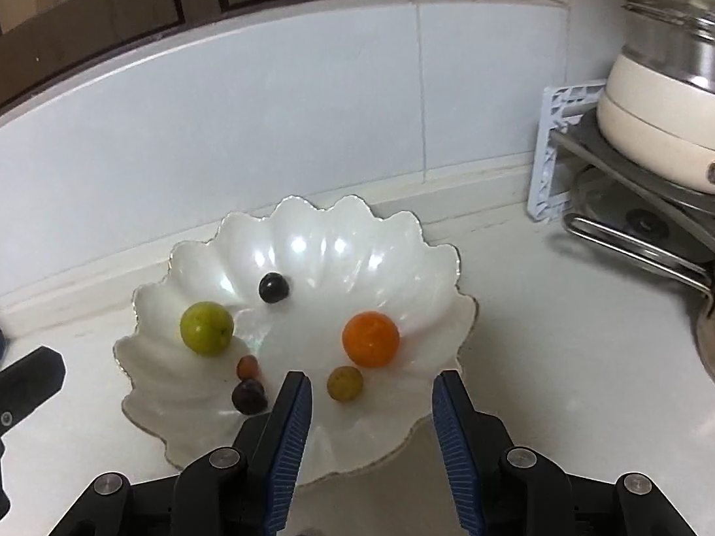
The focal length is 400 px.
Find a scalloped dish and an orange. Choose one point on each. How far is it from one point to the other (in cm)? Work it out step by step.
Scalloped dish: at (346, 262), depth ≈ 38.8 cm
Orange: at (371, 336), depth ≈ 30.2 cm
Gap in the image plane ≈ 6.3 cm
Depth gap = 38.8 - 30.2 = 8.6 cm
Straight-line distance = √(gap in the image plane² + depth gap²) = √(6.3² + 8.6²) = 10.7 cm
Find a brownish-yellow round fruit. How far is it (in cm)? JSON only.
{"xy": [346, 380], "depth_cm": 28.8}
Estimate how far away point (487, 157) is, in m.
0.446
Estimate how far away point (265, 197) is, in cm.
40.0
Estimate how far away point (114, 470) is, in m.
0.261
